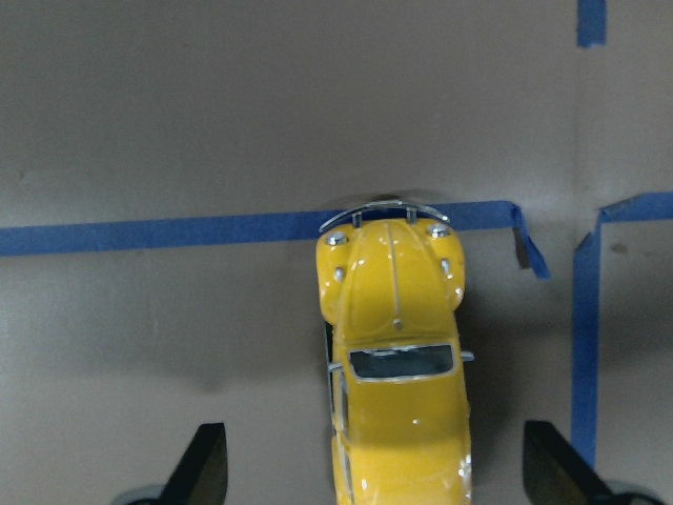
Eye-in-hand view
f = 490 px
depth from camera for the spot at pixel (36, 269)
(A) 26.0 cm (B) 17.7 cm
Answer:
B
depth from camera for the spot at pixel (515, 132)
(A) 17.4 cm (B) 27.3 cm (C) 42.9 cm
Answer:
A
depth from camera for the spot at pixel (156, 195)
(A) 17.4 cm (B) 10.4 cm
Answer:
A
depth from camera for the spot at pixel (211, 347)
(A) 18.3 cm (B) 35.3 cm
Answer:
A
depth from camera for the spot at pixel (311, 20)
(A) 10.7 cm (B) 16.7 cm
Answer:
B
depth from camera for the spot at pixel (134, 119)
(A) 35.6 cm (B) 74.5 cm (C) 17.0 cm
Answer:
C
